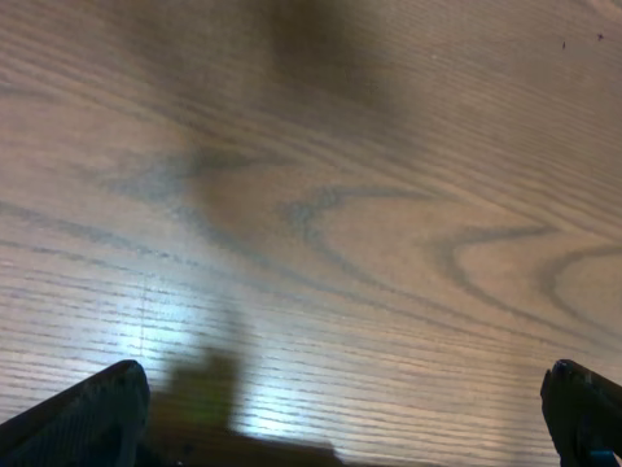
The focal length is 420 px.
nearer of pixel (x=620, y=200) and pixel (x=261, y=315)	pixel (x=261, y=315)
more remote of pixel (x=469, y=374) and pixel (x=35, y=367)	pixel (x=469, y=374)
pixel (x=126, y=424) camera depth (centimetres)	9.0
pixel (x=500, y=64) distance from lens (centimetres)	30.5
